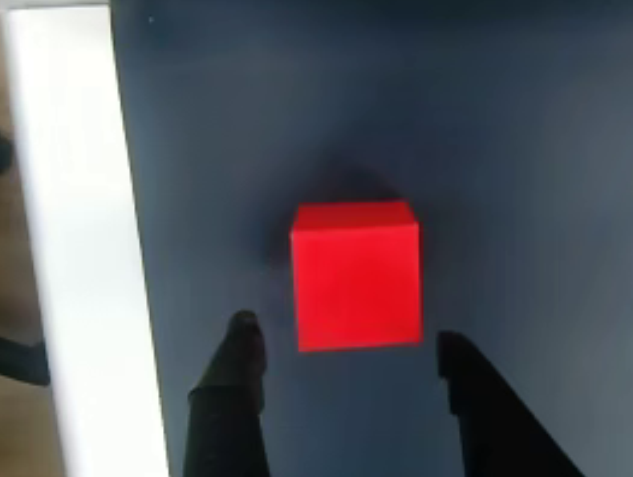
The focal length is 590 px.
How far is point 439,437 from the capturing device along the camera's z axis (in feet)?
0.61

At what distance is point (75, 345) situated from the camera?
18.9 cm

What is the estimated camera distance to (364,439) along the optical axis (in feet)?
0.62

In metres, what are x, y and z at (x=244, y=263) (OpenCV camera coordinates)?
(-0.021, 0.008, 0.183)

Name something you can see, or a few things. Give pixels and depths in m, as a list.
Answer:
- red cube [355,275]: 0.147 m

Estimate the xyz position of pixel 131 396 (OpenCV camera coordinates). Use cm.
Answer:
(-5.4, 4.7, 19.0)

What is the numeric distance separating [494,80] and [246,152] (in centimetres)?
7.8

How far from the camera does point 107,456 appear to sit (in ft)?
0.63

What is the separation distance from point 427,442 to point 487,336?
0.04 meters

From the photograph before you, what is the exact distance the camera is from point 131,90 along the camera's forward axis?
179mm

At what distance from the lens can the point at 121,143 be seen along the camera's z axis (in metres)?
0.18

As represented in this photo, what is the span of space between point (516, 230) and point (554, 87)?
0.04 m

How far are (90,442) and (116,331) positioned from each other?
0.04m

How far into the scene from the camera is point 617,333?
0.585 ft

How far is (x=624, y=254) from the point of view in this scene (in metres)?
0.17
